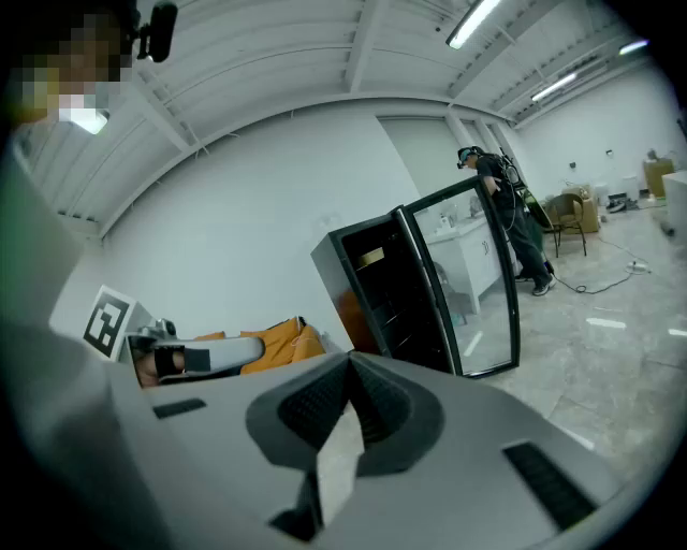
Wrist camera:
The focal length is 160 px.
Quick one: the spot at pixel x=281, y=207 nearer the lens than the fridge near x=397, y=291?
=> no
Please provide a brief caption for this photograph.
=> Gripper view of a bright indoor workspace
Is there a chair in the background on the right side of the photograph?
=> Yes, a chair is visible in the background on the right.
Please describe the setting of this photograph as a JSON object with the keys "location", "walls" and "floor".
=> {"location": "indoor room", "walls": "white", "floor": "glossy, light grey"}
